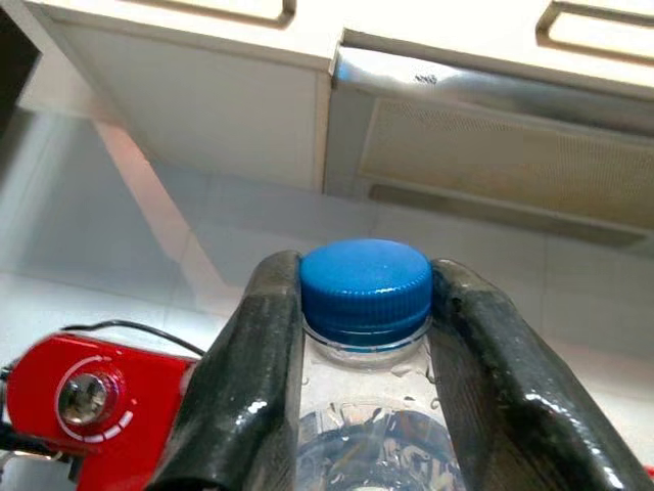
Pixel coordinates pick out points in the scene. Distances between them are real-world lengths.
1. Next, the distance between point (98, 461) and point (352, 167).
~474 mm
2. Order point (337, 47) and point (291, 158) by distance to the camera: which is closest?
point (337, 47)
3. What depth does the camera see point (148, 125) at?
~604 mm
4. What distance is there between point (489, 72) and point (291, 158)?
~306 mm
